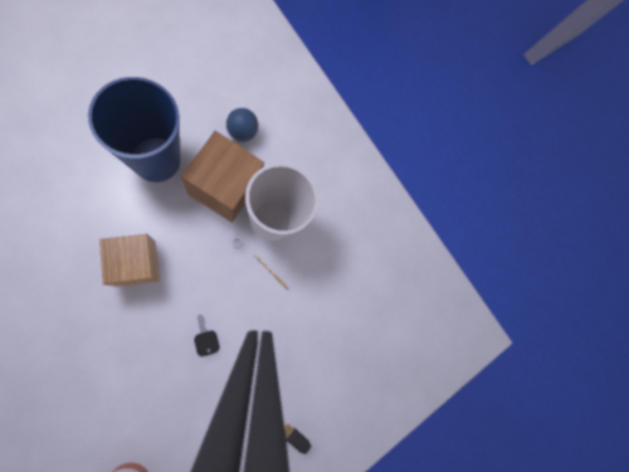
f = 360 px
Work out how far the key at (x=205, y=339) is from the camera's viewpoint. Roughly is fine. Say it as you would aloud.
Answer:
Forty centimetres
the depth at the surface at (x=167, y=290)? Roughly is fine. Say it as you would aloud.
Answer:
Forty centimetres
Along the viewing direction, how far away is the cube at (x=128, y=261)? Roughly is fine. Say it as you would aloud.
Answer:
Thirty-five centimetres
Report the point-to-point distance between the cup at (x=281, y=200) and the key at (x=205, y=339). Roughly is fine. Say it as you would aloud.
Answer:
Eighteen centimetres
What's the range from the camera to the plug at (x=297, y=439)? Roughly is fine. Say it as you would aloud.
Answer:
Thirty-nine centimetres
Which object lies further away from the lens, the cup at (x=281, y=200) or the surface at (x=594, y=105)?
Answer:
The surface at (x=594, y=105)
